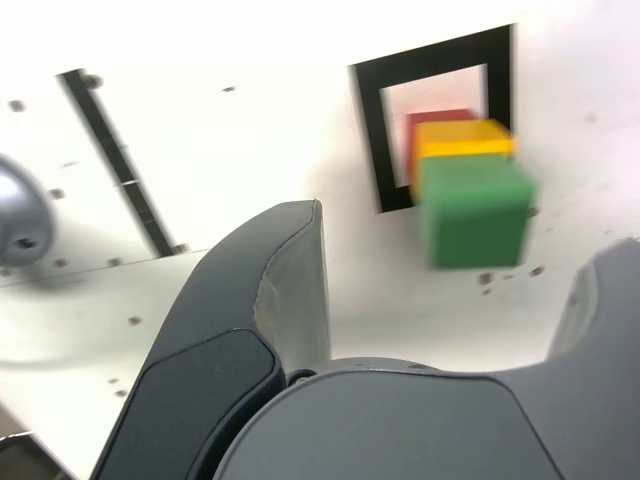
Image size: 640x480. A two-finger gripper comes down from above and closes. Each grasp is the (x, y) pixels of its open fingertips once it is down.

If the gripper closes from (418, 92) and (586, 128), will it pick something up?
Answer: No

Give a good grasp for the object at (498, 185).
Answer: [[381, 176], [534, 239]]

